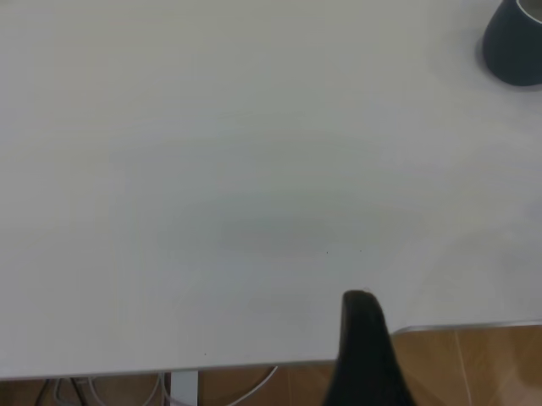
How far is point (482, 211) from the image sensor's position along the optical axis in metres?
0.500

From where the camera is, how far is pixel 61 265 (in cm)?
47.9

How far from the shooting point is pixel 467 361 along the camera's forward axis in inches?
50.88

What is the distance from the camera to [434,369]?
4.214ft

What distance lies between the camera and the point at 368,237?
19.26 inches

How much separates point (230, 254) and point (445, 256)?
7.82 inches

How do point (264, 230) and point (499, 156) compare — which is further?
point (499, 156)

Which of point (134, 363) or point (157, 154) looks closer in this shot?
point (134, 363)

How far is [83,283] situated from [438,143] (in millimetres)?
371

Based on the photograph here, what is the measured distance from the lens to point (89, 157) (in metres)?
0.528

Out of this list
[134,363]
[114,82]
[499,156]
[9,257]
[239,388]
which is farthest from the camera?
[239,388]

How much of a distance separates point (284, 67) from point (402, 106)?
0.136 metres

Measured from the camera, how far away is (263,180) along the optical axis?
20.31 inches

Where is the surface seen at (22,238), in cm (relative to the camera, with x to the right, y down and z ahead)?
(-23.8, 2.8, 49.0)

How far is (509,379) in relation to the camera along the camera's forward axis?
1276 mm

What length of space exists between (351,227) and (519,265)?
15.5 centimetres

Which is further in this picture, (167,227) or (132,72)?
(132,72)

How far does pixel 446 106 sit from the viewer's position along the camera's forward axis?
55.3cm

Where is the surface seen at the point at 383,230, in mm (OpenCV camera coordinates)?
(101, 20, 492)

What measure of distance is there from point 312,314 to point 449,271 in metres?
0.132

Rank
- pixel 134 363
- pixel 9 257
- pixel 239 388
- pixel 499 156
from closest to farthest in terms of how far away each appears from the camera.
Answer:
pixel 134 363 → pixel 9 257 → pixel 499 156 → pixel 239 388

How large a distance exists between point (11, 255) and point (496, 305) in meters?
0.441

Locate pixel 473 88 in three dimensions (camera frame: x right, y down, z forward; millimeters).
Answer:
(212, -130, 563)
